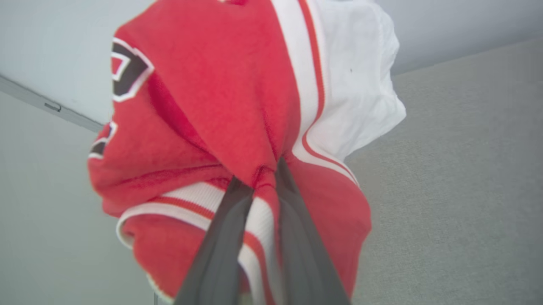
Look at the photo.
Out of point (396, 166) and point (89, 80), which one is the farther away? point (89, 80)
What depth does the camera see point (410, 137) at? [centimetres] 34.3 centimeters
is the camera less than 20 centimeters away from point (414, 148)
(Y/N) N
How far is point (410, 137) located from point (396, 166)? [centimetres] 6.0 centimeters
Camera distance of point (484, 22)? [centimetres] 48.2 centimeters
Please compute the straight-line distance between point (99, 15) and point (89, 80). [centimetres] 18.5 centimeters
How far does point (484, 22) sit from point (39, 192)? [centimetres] 109.6 centimeters
